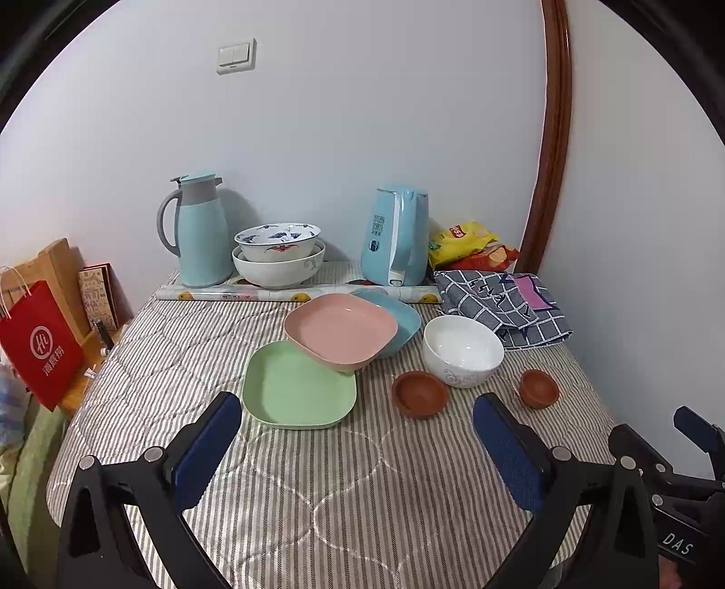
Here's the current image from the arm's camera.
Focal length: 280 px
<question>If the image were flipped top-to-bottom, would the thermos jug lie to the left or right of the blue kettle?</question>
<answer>left</answer>
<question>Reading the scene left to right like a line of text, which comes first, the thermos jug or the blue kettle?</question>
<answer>the thermos jug</answer>
